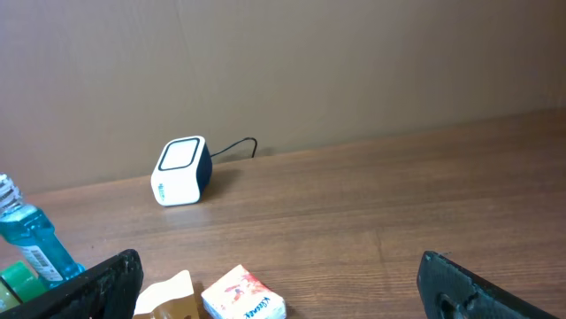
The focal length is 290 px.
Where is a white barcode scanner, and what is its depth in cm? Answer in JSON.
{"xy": [181, 174], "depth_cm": 50.3}
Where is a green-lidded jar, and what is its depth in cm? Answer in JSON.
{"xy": [22, 287], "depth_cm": 32.6}
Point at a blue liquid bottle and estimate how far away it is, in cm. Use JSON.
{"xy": [26, 226], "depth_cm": 30.6}
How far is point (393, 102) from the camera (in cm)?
58.3
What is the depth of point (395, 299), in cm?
27.5
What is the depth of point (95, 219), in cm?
54.4
